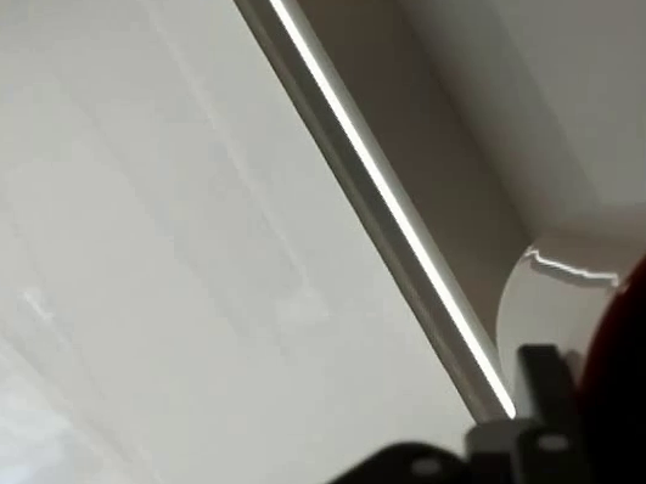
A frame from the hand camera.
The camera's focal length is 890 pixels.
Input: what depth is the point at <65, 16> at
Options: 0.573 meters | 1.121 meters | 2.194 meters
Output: 1.121 meters
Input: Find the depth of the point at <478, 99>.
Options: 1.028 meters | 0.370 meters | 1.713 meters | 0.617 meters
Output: 1.028 meters
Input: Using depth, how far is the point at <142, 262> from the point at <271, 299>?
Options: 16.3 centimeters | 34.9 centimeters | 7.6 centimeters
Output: 16.3 centimeters
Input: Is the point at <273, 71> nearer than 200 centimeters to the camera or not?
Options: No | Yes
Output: Yes
